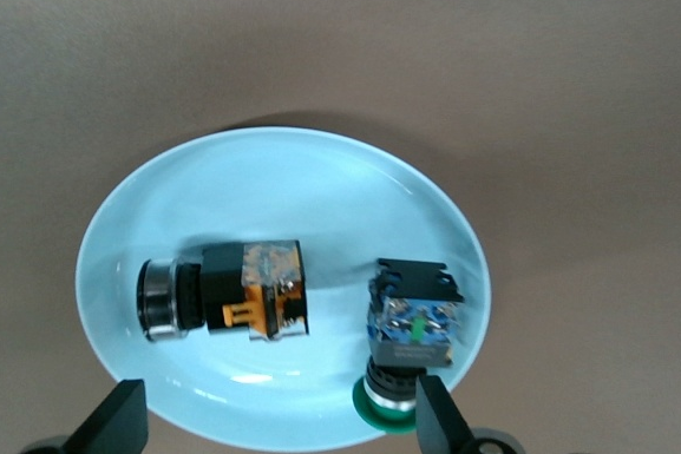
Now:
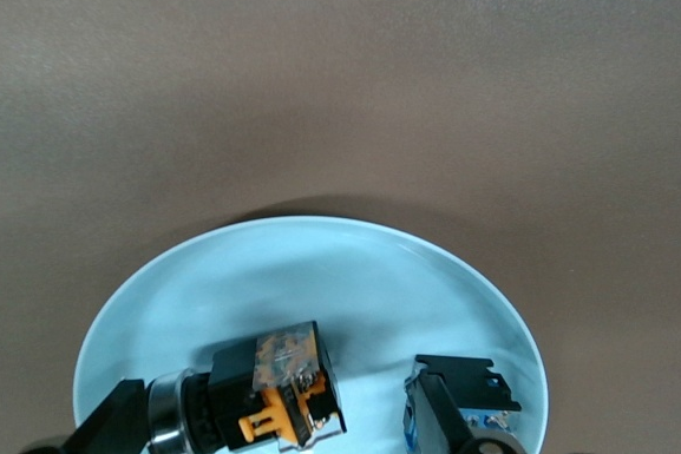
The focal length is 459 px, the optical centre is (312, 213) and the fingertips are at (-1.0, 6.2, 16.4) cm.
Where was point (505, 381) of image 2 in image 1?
[455, 280]
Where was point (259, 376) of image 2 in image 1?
[246, 274]
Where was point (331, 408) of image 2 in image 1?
[299, 312]
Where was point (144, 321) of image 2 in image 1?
[137, 219]
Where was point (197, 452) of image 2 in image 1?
[181, 327]
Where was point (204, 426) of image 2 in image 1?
[191, 309]
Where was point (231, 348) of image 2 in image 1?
[220, 246]
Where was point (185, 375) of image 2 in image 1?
[178, 263]
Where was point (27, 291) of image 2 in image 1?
[28, 199]
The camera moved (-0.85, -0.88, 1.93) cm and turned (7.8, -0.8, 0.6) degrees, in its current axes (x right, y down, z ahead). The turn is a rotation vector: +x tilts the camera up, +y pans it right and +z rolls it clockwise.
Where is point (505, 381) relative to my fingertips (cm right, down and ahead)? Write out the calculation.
Match in image 1: (455, 280)
Lens distortion: small, but the shift is too small to rely on once the turn is undone
Depth ≈ 17.3 cm
Right of the camera = (x - centre x) · depth / focal length = (505 - 312) · 17.3 / 459 = 7.3 cm
Down from the camera = (y - centre y) · depth / focal length = (381 - 213) · 17.3 / 459 = 6.3 cm
Offset = (right, down, depth) - fingertips = (7.3, 6.3, 17.3) - (-1.0, 6.2, 16.4) = (8.3, 0.1, 0.9) cm
If I closed now, would that point be between the fingertips? no
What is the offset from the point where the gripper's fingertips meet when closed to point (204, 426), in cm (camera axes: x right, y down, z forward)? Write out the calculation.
Match in image 1: (191, 309)
Lens distortion: small
Without the rotation = (191, 309) rotated by (-7.8, 0.8, -0.6) degrees = (195, 377)
Disparity in y = 377 - 426 = -49 px
Pixels from centre = 377 - 213 = 164 px
Depth = (focal length · move down - pixels from centre · move ahead) / disparity = (459 · (-0.88) - 164 · 1.93) / (-49) = (-403.92 - 316.52) / (-49) = -720.44 / (-49) = 14.7 cm
Right of the camera = (x - centre x) · depth / focal length = (204 - 312) · 14.7 / 459 = -3.5 cm
Down from the camera = (y - centre y) · depth / focal length = (426 - 213) · 14.7 / 459 = 6.8 cm
Offset = (right, down, depth) - fingertips = (-3.5, 6.8, 14.7) - (-1.0, 6.2, 16.4) = (-2.5, 0.6, -1.7) cm
If I closed now, would that point be between the fingertips? maybe
